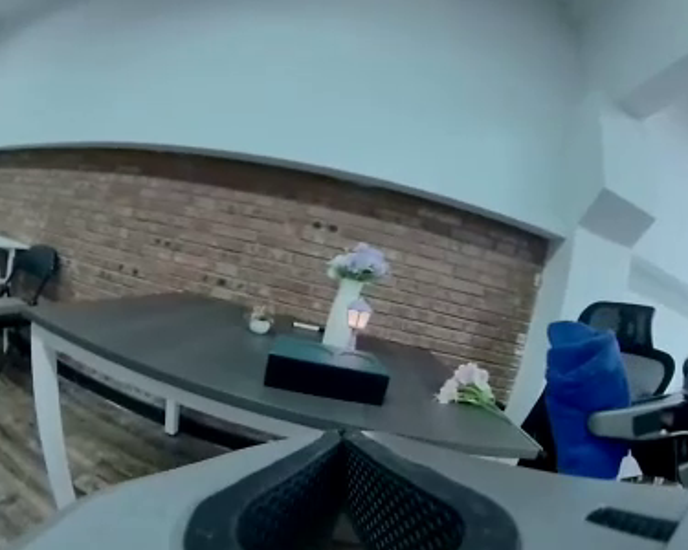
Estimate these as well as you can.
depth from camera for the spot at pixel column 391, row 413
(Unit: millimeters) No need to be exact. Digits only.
496
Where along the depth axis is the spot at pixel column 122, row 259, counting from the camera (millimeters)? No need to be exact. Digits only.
1234
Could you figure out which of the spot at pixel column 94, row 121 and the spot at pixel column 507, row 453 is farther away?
spot at pixel column 94, row 121
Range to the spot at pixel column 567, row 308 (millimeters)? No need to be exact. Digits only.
1043
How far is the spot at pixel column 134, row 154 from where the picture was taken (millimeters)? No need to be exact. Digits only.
1247
